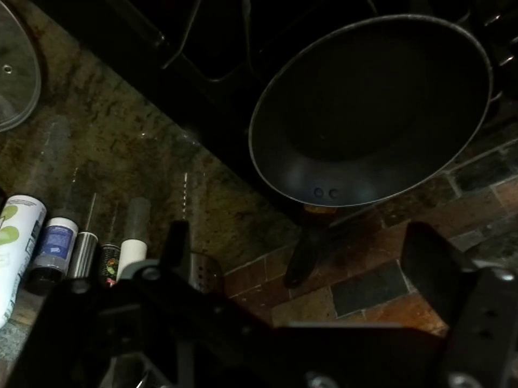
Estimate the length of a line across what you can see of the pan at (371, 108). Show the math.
Physical size ≈ 20.4 cm
Opposite edges: (273, 190), (468, 32)
Apparent size = sqrt((468 - 273)^2 + (190 - 32)^2) = 251 px
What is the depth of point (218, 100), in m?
0.399
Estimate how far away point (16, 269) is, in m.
0.473
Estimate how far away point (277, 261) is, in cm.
64.1
